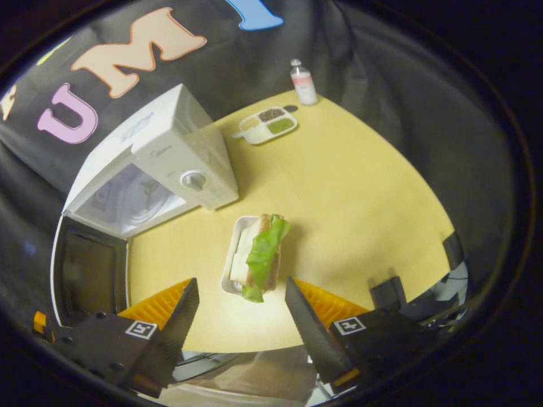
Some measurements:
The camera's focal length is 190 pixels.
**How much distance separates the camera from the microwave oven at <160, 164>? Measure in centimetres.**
Approx. 23.7 centimetres.

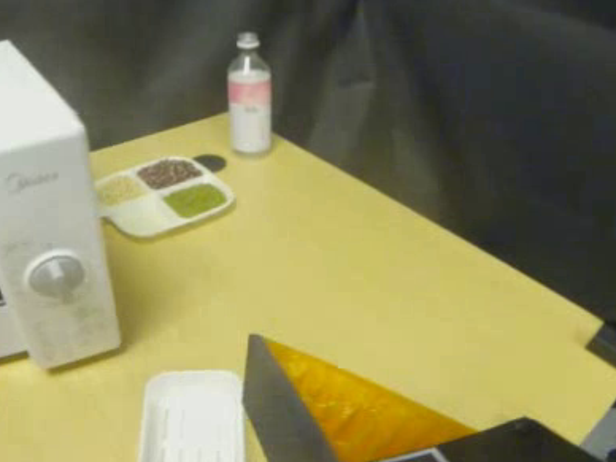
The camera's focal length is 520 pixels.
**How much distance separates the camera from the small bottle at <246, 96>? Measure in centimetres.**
Approx. 68.7 centimetres.

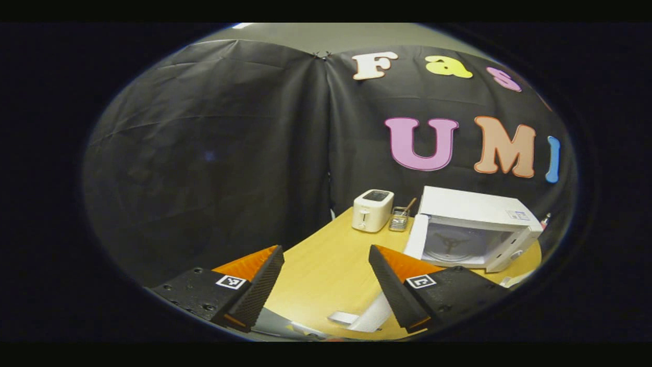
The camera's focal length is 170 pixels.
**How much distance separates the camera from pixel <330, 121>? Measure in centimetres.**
Approx. 82.7 centimetres.

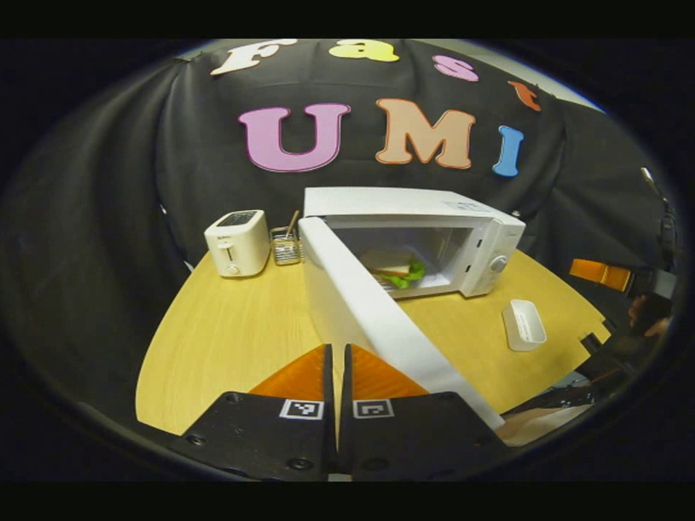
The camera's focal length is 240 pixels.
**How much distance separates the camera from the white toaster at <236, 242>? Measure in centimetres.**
Approx. 48.8 centimetres.

